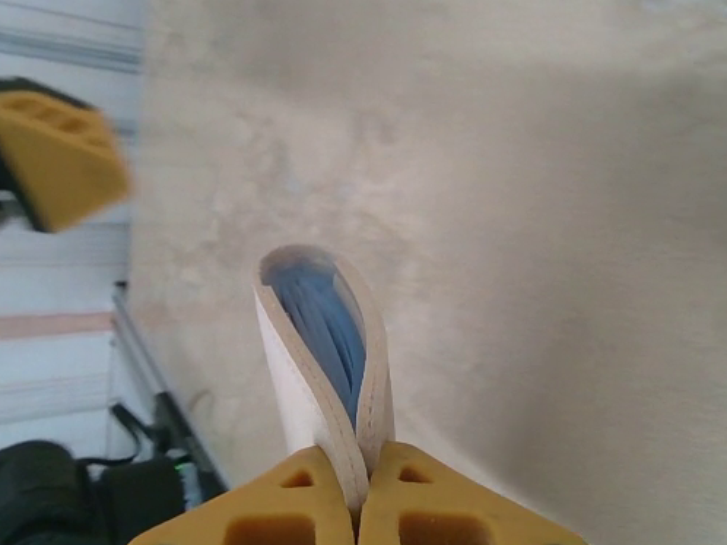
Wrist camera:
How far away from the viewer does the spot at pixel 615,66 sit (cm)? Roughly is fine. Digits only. 15
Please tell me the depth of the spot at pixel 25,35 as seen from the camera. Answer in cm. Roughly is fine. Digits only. 53
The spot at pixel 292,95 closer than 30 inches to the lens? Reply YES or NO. YES.
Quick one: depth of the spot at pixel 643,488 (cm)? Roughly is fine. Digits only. 15
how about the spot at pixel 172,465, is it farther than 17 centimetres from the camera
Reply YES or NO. YES.
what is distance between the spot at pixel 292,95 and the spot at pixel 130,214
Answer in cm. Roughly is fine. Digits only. 42
